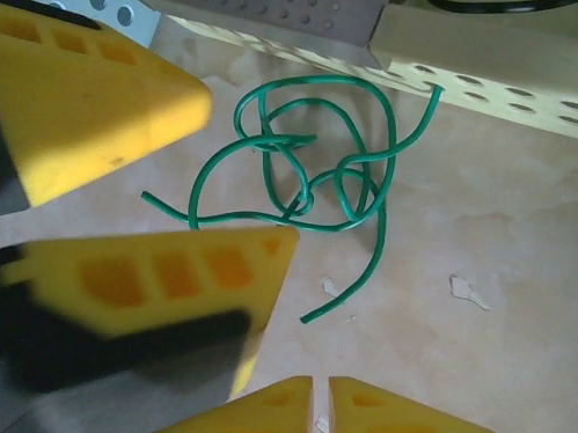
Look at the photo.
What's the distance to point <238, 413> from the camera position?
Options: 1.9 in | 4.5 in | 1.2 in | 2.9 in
2.9 in
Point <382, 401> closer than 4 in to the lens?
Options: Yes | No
Yes
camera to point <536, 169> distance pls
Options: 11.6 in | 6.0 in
6.0 in
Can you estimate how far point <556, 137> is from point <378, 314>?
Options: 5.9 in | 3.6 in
3.6 in
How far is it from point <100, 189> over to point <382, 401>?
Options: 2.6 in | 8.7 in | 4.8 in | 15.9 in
8.7 in
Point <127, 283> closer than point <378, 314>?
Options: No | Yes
Yes
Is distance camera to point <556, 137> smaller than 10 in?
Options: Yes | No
Yes
